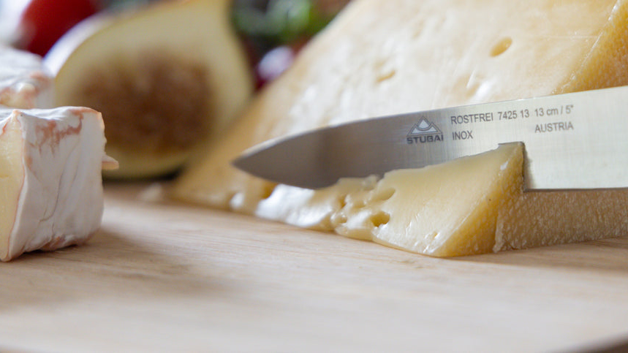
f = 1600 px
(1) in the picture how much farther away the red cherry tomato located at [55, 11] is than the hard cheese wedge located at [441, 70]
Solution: approx. 15.4 cm
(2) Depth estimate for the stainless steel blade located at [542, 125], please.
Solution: approx. 40.4 cm
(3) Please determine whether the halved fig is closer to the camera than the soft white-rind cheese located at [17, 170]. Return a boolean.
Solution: false
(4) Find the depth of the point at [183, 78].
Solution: approx. 52.5 cm
